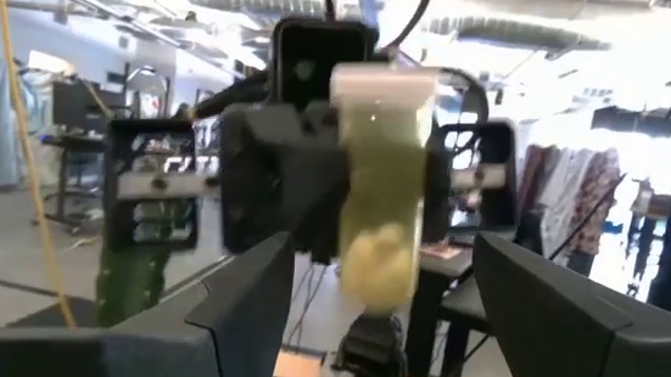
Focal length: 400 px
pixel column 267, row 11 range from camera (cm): 391
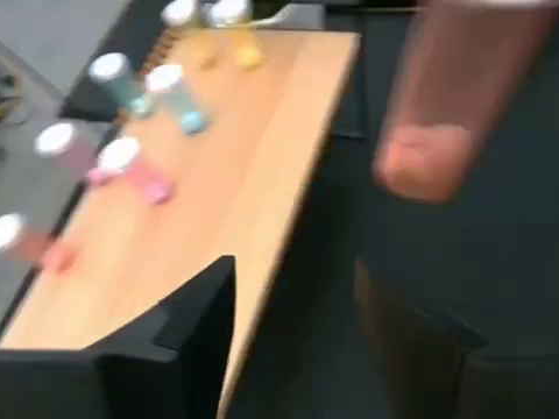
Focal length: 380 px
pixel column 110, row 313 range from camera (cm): 28
